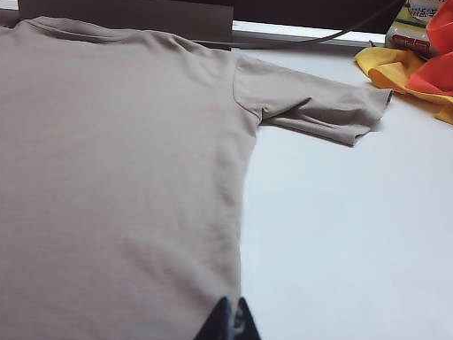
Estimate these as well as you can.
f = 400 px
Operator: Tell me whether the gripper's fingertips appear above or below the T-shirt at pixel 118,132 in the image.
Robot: below
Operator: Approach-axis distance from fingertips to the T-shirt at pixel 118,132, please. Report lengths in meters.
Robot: around 0.308 m
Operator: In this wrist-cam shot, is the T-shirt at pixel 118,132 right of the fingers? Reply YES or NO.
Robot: NO
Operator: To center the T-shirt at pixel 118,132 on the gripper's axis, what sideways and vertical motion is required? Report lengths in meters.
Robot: left by 0.155 m, down by 0.124 m
